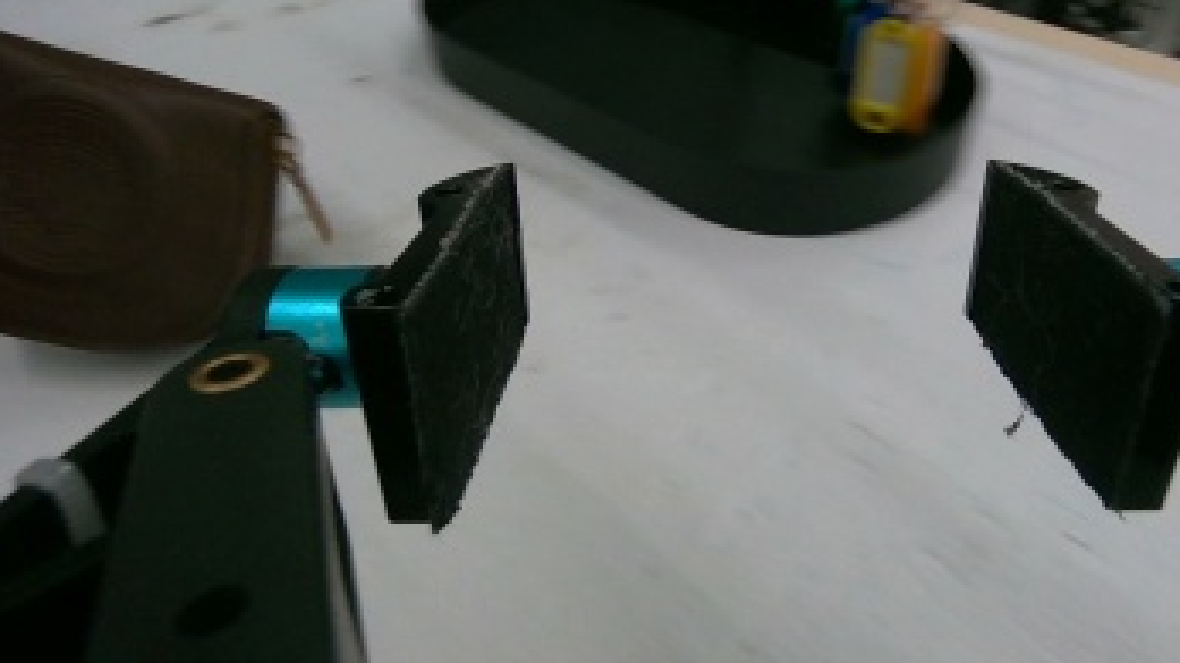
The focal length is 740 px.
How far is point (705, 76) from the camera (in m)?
0.367
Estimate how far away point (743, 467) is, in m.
0.203
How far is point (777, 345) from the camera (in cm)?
23.6
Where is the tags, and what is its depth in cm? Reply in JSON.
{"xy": [889, 66], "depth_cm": 29.0}
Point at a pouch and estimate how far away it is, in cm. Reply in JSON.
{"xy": [107, 219], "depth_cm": 21.2}
